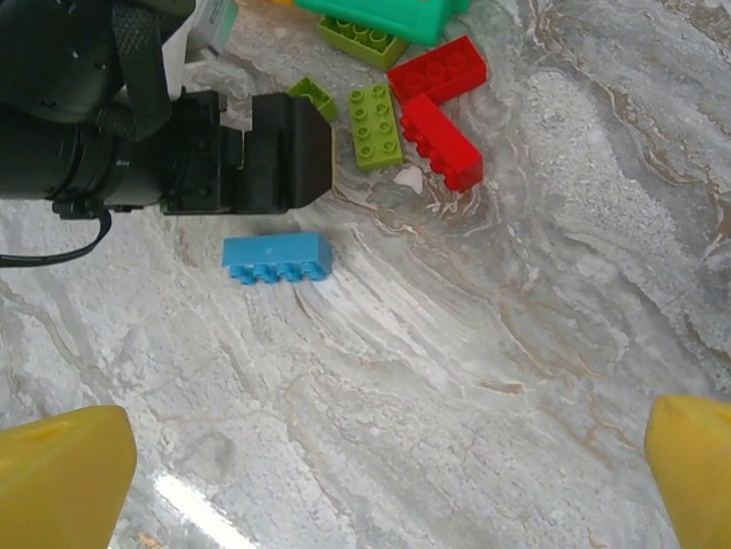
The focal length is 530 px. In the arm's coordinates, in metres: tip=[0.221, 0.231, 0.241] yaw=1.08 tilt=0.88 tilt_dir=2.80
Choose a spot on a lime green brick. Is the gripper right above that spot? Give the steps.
Lime green brick: at (374, 133)
Spot straight below the gripper: (461, 449)
Offset right in the picture: about -0.044 m
Offset up in the picture: about 0.208 m
Picture right, in the arm's axes = (cos(yaw), sin(yaw)) = (cos(1.08), sin(1.08)) = (0.471, 0.882)
Picture up, in the arm's axes = (-sin(yaw), cos(yaw)) = (-0.882, 0.471)
Move = offset right * picture right + offset up * picture up = -0.044 * (0.471, 0.882) + 0.208 * (-0.882, 0.471) = (-0.204, 0.059) m
New position = tip + move = (0.221, 0.231) + (-0.204, 0.059) = (0.017, 0.290) m
Length of the move = sqrt((-0.204)^2 + 0.059^2) = 0.212 m
Lined up (within 0.02 m)? 0.212 >= 0.02, so no
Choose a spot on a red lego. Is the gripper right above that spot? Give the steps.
Red lego: at (455, 159)
Spot straight below the gripper: (461, 449)
Offset right in the picture: about 0.012 m
Offset up in the picture: about 0.167 m
Picture right, in the arm's axes = (cos(yaw), sin(yaw)) = (cos(1.08), sin(1.08)) = (0.471, 0.882)
Picture up, in the arm's axes = (-sin(yaw), cos(yaw)) = (-0.882, 0.471)
Move = offset right * picture right + offset up * picture up = 0.012 * (0.471, 0.882) + 0.167 * (-0.882, 0.471) = (-0.142, 0.089) m
New position = tip + move = (0.221, 0.231) + (-0.142, 0.089) = (0.079, 0.320) m
Length of the move = sqrt((-0.142)^2 + 0.089^2) = 0.168 m
Lined up (within 0.02 m)? 0.168 >= 0.02, so no
